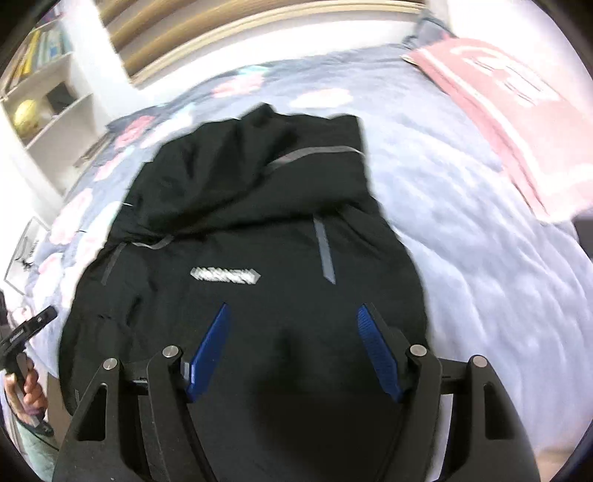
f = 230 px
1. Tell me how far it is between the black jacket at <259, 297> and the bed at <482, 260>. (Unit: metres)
0.225m
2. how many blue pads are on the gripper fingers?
There are two blue pads, one on each finger.
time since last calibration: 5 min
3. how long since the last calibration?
5 min
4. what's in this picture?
A black garment is laid out on a bed with a pale flowered cover and a pink item at the right, while a gripper reaches in from the bottom and a hand holding a black device shows at the left edge.
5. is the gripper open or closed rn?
The gripper is open, with a wide gap between its fingers.
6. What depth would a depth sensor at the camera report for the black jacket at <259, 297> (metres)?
0.194m
